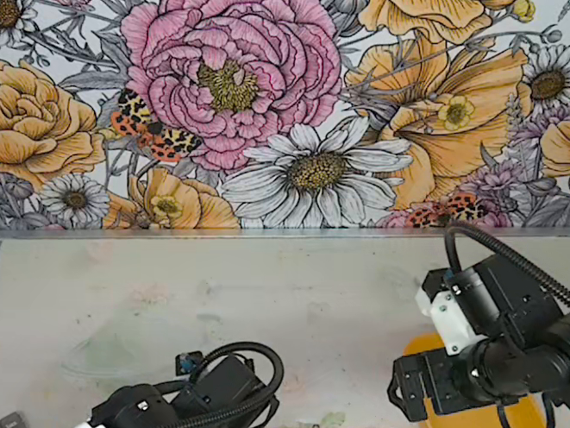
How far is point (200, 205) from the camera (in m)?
1.25
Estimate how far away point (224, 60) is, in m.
1.02
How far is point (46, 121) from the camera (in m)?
1.10
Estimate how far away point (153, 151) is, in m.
1.15
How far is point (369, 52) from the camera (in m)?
1.01
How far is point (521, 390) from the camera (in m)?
0.58
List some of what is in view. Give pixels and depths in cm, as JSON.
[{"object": "small grey bracket", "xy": [12, 427], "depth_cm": 96.2}]
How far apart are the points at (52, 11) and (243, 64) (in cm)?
29.1
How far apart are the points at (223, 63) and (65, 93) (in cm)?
26.4
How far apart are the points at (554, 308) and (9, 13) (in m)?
0.85
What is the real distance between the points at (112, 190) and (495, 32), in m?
0.70
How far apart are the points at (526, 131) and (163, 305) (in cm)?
69.2
